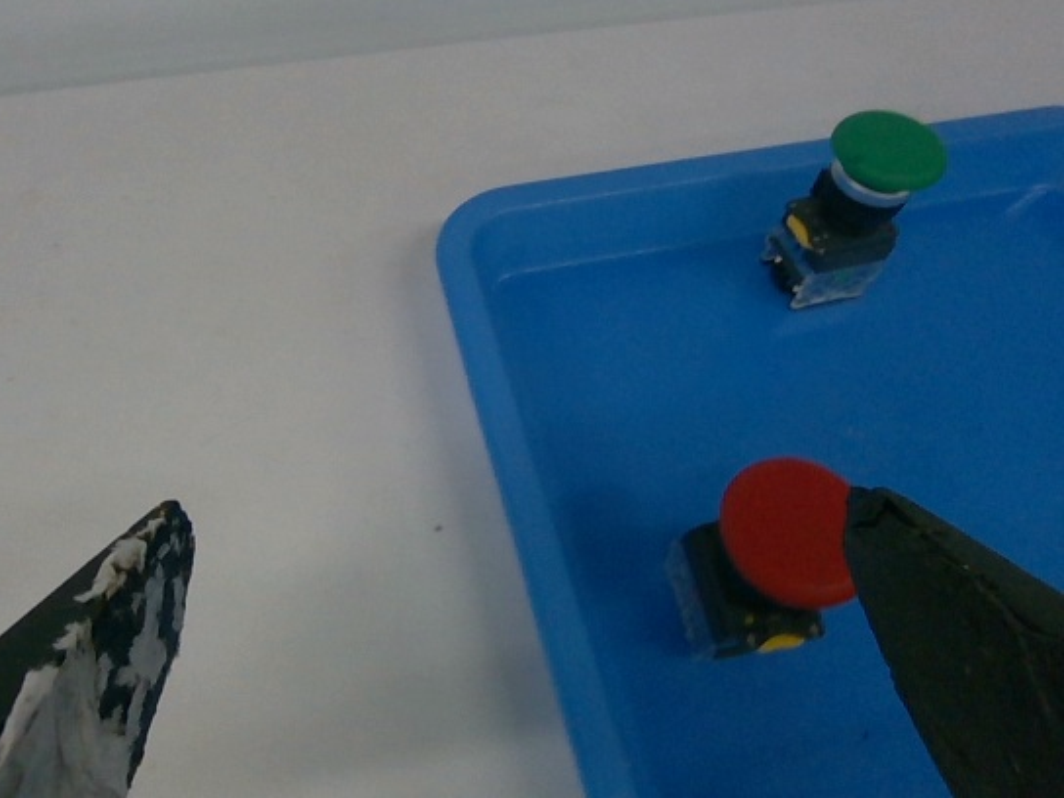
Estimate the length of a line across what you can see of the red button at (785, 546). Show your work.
Real size ≈ 3.6 cm
Opposite edges: (782, 458), (788, 604)
Size in pixels = sqrt((788 - 782)^2 + (604 - 458)^2) = 146 px
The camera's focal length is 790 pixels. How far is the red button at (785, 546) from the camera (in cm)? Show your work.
Depth = focal length * real size / size in pixels = 790 * 3.6 / 146 = 19.5 cm
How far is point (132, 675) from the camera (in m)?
0.083
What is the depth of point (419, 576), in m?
0.255
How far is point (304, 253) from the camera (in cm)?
33.1
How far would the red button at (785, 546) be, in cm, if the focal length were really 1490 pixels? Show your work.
Depth = focal length * real size / size in pixels = 1490 * 3.6 / 146 = 36.7 cm
